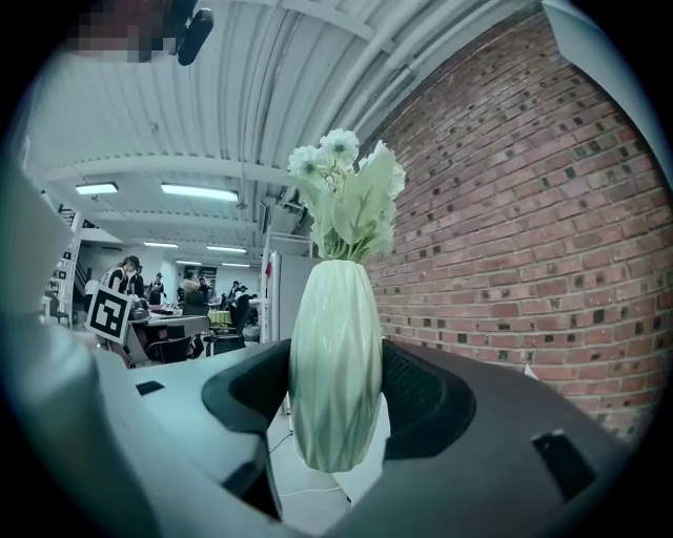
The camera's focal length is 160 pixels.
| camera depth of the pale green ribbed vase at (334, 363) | 0.074 m |
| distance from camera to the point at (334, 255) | 0.101 m |
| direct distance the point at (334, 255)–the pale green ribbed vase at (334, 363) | 0.063 m |
